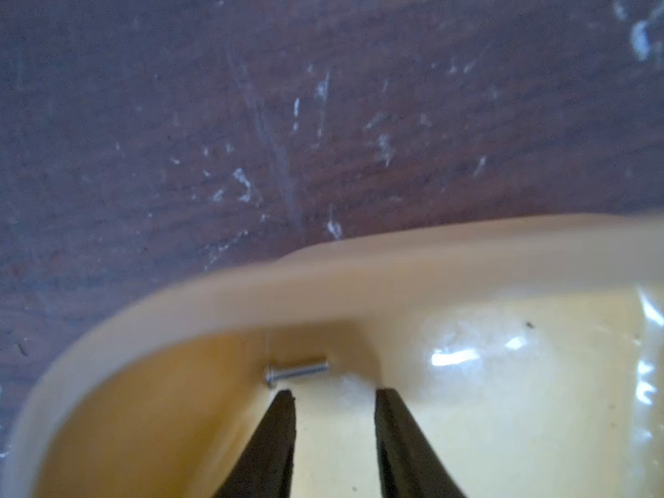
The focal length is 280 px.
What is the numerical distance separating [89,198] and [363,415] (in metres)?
0.125

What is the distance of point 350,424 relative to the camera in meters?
0.109

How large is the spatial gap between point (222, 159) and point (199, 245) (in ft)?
0.098

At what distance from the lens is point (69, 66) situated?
9.0 cm

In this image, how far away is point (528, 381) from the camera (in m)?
0.097

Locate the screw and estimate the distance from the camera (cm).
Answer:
(295, 374), 10.6 cm

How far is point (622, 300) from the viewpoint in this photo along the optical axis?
0.088m

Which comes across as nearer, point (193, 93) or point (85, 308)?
point (193, 93)

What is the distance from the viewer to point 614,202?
0.084m

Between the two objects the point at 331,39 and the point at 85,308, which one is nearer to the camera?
the point at 331,39

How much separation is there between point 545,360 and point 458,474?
54mm

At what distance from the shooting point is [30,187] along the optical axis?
10.1cm

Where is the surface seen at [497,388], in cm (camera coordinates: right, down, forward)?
(5.8, 4.6, 9.8)

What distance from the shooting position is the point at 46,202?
0.334 ft

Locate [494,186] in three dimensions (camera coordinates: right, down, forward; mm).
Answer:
(50, -18, 86)

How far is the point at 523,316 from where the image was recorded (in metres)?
0.092

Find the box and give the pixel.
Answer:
(360, 276)

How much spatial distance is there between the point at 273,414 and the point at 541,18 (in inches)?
4.96
